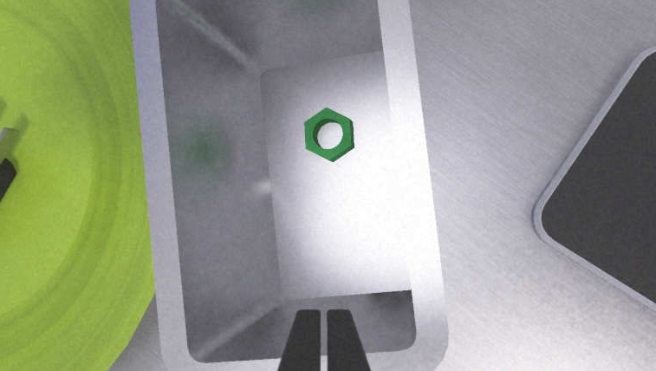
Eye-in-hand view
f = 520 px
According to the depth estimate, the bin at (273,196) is nineteen centimetres from the camera.
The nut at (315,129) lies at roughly eighteen centimetres from the camera.
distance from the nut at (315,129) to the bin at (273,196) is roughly three centimetres
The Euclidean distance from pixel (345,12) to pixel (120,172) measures eleven centimetres.
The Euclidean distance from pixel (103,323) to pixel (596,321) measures seventeen centimetres.
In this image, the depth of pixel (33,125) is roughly twenty-one centimetres.
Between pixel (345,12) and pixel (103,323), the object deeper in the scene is pixel (103,323).
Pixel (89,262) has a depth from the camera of twenty centimetres.
